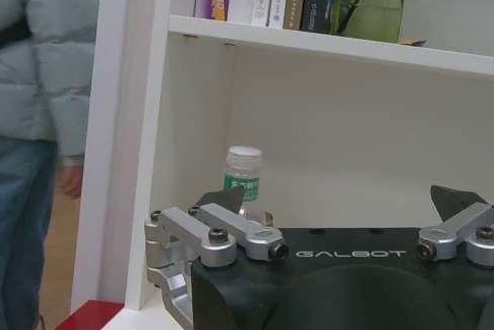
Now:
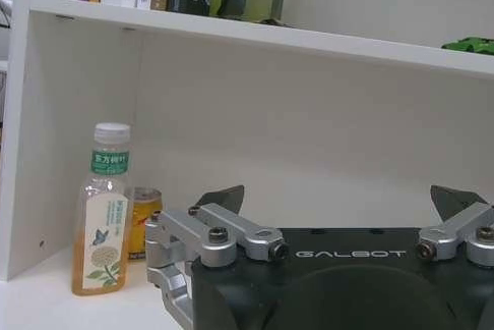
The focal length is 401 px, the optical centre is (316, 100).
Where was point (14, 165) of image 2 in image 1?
[148, 191]
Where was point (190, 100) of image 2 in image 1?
[285, 115]
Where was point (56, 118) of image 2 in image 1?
[177, 140]
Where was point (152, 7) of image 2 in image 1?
[285, 26]
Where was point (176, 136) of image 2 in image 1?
[269, 153]
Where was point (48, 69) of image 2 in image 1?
[175, 90]
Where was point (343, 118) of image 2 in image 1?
[445, 134]
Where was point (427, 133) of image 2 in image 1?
out of view
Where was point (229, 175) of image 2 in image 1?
[325, 192]
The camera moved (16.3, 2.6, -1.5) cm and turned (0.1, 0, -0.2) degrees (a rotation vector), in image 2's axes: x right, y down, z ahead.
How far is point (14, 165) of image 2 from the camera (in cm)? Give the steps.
In image 1: (148, 191)
Lens distortion: small
Without the rotation = (148, 191) rotated by (-0.1, 0, 0.2) degrees = (148, 191)
Shift in x = 148 - 14 = 134 px
Pixels from centre = 148 - 316 = -168 px
Depth = (focal length · move right - pixels from centre · move ahead) / shift = (401 · 16.3 - (-168) · (-1.5)) / 134 = (6536.3 - 252) / 134 = 6284.3 / 134 = 46.9 cm
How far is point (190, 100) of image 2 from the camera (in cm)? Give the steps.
In image 1: (285, 115)
Lens distortion: small
Without the rotation = (285, 115) rotated by (-0.1, 0, 0.2) degrees = (285, 116)
Shift in x = 285 - 190 = 95 px
Pixels from centre = 285 - 316 = -31 px
Depth = (focal length · move right - pixels from centre · move ahead) / shift = (401 · 16.3 - (-31) · (-1.5)) / 95 = (6536.3 - 46.5) / 95 = 6489.8 / 95 = 68.3 cm
